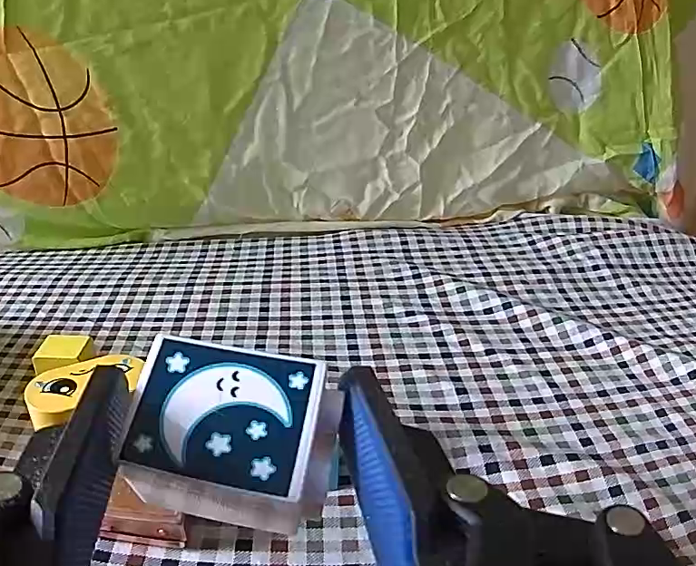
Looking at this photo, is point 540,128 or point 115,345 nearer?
point 115,345

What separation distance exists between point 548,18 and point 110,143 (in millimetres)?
393

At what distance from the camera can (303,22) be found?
1.300ft

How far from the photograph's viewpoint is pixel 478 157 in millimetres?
473

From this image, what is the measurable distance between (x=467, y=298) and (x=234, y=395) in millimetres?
292

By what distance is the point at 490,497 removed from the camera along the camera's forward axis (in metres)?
0.08

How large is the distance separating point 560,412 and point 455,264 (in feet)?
0.58

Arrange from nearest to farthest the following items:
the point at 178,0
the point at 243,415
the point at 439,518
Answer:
the point at 439,518 < the point at 243,415 < the point at 178,0

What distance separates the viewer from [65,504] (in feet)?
0.23

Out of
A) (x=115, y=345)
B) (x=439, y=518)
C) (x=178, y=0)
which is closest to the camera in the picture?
(x=439, y=518)

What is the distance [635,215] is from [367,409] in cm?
50.6

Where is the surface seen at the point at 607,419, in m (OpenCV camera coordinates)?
(0.138, 0.072, 0.264)

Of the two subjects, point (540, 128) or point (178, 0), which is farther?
point (540, 128)

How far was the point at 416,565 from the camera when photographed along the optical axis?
0.07 meters

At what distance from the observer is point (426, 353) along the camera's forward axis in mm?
325

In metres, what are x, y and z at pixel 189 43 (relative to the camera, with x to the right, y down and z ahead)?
(-0.116, -0.182, 0.383)

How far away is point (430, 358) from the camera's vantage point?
0.32 m

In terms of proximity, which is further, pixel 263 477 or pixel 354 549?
pixel 354 549

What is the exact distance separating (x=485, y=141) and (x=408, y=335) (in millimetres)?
214

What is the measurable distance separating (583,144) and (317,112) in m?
0.26

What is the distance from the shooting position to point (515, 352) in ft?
1.06

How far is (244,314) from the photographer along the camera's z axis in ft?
1.19

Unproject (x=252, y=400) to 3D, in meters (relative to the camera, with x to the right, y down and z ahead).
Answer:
(-0.018, 0.023, 0.106)
